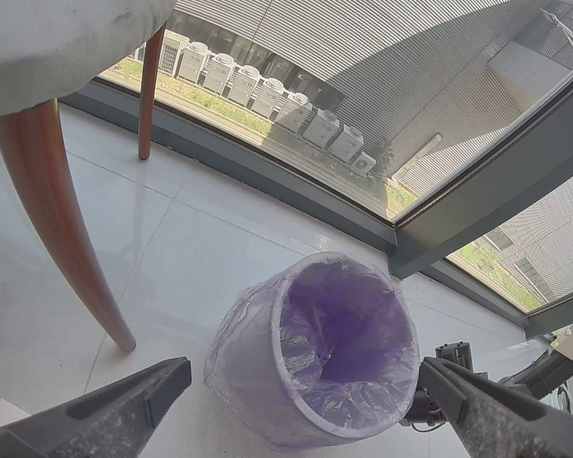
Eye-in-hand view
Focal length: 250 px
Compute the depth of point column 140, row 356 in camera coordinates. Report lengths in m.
The camera is 0.335 m from point column 140, row 356.
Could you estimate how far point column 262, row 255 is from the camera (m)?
0.556 m.
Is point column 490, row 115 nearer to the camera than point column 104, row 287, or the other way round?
Going with point column 104, row 287.
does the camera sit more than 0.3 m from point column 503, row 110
Yes.
